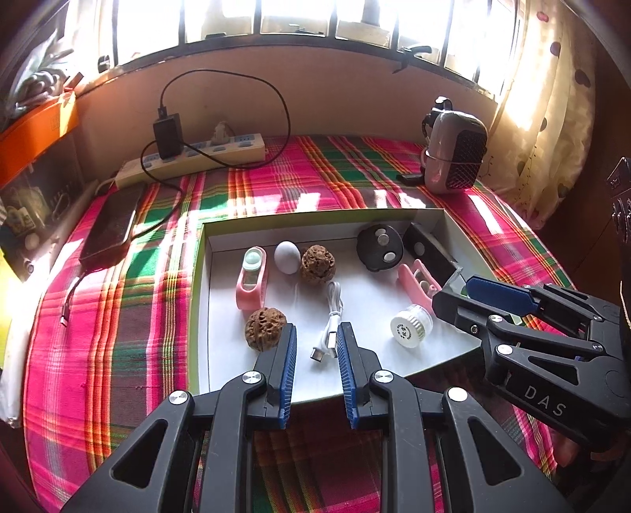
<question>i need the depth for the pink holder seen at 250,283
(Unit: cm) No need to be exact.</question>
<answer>About 17 cm</answer>
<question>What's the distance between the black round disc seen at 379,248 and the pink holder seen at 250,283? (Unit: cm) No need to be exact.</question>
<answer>About 11 cm</answer>
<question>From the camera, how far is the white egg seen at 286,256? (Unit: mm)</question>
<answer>About 187 mm</answer>
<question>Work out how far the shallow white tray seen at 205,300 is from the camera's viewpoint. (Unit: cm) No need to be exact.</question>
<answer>About 17 cm</answer>
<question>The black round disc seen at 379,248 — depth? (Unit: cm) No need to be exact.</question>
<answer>About 21 cm</answer>
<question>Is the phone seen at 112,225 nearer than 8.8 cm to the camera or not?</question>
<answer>No</answer>
